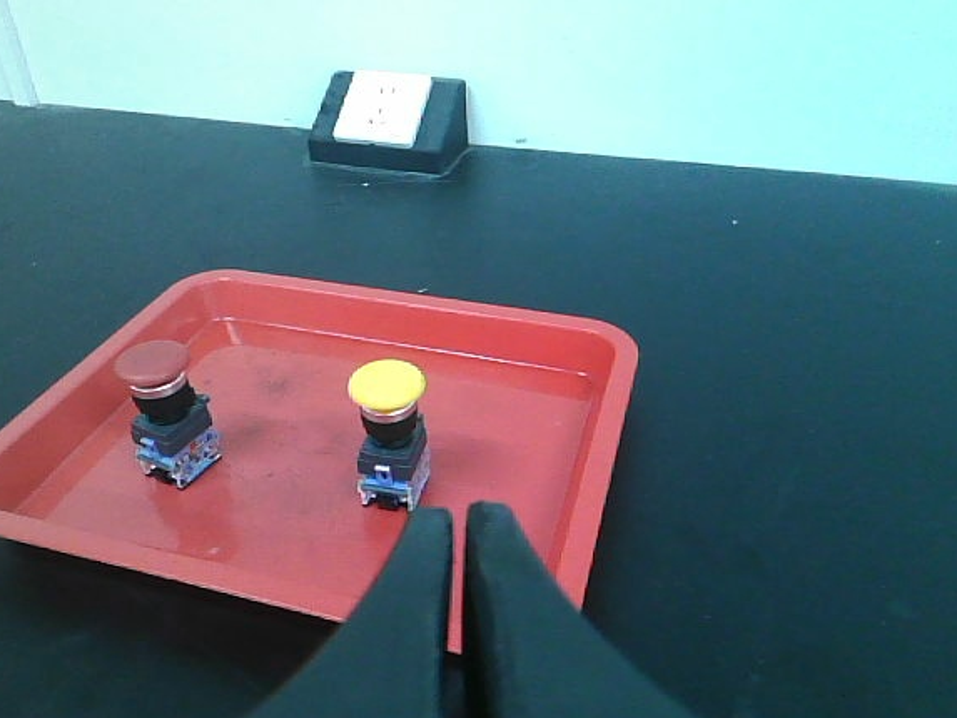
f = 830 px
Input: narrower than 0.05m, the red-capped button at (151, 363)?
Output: Yes
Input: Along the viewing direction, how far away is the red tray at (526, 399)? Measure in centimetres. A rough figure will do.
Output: 52cm
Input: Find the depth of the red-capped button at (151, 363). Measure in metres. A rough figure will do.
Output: 0.43m
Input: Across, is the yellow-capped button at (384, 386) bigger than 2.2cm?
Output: Yes
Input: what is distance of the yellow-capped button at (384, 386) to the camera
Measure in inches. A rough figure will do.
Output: 16in
